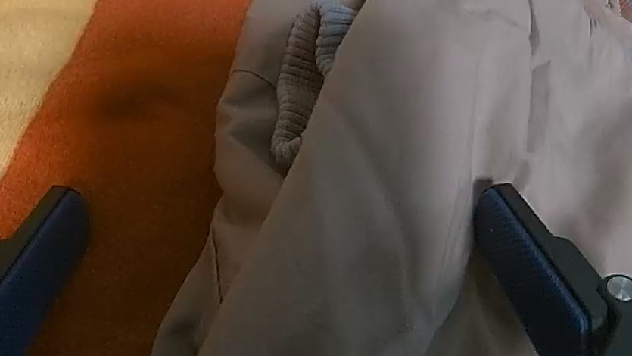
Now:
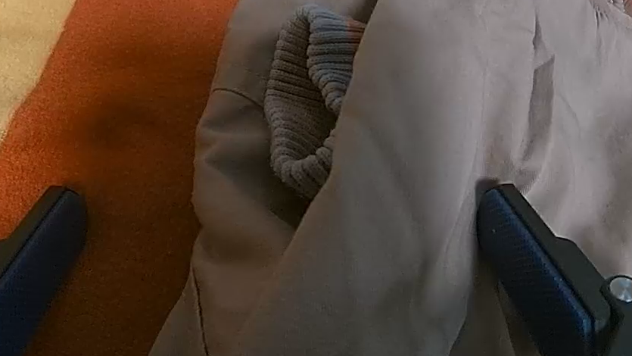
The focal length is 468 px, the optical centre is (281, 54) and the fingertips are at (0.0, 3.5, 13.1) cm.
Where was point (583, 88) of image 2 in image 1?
[574, 92]
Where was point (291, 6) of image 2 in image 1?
out of view
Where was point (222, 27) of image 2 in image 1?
[241, 15]
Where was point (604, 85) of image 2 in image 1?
[594, 90]
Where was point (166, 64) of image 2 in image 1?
[189, 46]
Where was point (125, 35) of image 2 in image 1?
[151, 19]
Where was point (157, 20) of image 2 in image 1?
[181, 6]
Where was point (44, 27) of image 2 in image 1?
[75, 9]
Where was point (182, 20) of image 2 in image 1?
[204, 7]
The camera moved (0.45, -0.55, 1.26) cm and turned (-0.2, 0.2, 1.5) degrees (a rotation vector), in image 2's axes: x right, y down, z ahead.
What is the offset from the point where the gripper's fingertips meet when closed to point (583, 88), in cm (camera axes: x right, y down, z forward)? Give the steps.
Match in image 1: (574, 92)
Lens distortion: too large to triangulate
Estimated depth: about 13.9 cm
Right of the camera: about 10.6 cm
Down from the camera: about 1.2 cm
From the fingertips = (right, down, depth) - fingertips = (10.6, 1.2, 13.9) - (0.0, 3.5, 13.1) = (10.6, -2.3, 0.8) cm
Between the fingers? no
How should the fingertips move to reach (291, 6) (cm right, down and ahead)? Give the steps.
Match in image 1: out of view, so can't triangulate
Estimated depth: about 13.7 cm
Right of the camera = (x - centre x) * depth / focal length = (291 - 281) * 13.7 / 468 = 0.3 cm
Down from the camera = (y - centre y) * depth / focal length = (6 - 54) * 13.7 / 468 = -1.4 cm
From the fingertips = (right, down, depth) - fingertips = (0.3, -1.4, 13.7) - (0.0, 3.5, 13.1) = (0.3, -4.9, 0.6) cm
Between the fingers? no
